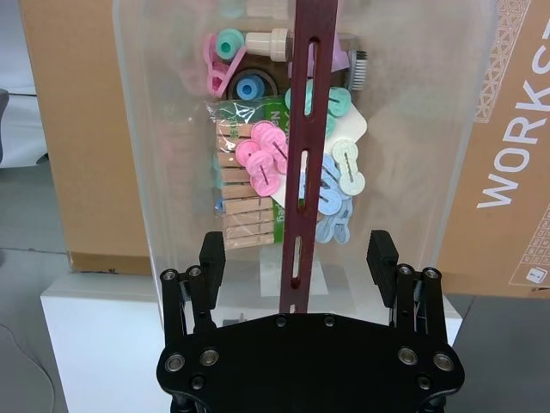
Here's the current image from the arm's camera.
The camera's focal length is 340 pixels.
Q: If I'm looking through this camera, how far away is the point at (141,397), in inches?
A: 18 in
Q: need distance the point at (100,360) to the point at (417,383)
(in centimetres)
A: 44 cm
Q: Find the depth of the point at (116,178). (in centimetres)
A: 36 cm
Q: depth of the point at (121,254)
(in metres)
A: 0.40 m
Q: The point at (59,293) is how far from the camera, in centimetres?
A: 39 cm
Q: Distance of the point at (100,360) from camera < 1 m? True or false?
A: True
